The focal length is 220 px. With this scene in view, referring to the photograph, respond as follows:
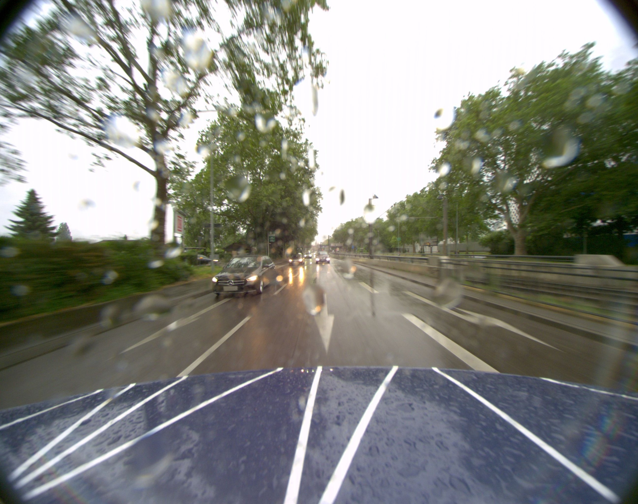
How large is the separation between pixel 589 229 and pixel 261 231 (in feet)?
160

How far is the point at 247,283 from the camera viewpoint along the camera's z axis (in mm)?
8262

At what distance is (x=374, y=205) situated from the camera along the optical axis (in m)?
23.0

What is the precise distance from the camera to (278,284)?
1216 cm

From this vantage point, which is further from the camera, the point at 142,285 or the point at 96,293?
the point at 142,285

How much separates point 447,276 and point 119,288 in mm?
13155

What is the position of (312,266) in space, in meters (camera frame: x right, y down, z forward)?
(-0.92, 1.33, 25.95)

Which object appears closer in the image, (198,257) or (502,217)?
(198,257)

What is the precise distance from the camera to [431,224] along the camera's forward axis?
42.3 metres

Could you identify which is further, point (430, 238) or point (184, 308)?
point (430, 238)

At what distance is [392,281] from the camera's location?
1186 centimetres

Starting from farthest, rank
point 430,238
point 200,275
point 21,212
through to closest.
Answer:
point 430,238, point 21,212, point 200,275

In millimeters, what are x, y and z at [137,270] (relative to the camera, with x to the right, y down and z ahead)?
(-7816, 678, 9594)

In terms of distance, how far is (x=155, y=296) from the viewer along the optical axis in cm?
873

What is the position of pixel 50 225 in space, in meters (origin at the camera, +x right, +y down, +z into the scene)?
(-37.16, -3.97, 30.84)

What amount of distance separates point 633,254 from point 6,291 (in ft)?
160

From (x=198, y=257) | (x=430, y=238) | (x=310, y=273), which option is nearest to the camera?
(x=310, y=273)

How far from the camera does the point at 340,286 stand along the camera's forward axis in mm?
10758

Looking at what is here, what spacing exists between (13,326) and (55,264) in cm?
185

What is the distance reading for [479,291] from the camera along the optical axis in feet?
26.8

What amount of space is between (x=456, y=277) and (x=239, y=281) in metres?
8.67

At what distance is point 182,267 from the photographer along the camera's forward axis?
11959 mm

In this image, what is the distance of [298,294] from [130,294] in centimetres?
626
